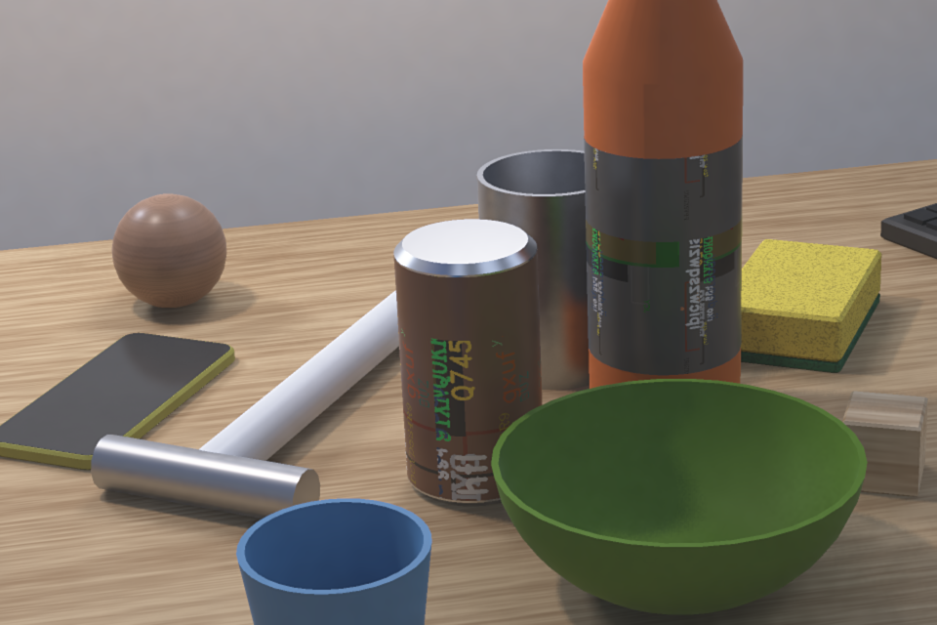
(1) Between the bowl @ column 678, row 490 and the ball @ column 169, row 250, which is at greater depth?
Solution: ball
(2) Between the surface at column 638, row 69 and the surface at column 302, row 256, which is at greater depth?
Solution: surface at column 302, row 256
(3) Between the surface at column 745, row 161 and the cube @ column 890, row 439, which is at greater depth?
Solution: surface at column 745, row 161
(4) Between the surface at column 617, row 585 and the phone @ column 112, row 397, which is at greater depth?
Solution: phone @ column 112, row 397
